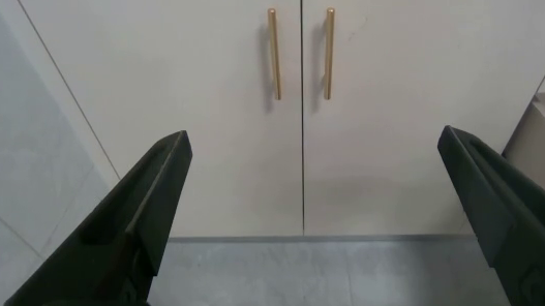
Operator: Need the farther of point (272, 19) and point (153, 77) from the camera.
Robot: point (153, 77)
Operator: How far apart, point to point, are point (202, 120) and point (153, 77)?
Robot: 10.8 centimetres
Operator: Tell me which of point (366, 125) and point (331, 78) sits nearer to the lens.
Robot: point (331, 78)
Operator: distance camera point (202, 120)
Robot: 59.9 centimetres
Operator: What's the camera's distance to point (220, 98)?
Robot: 56.6 centimetres
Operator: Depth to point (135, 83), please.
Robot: 54.8 centimetres
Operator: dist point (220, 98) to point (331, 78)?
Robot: 18.7 centimetres
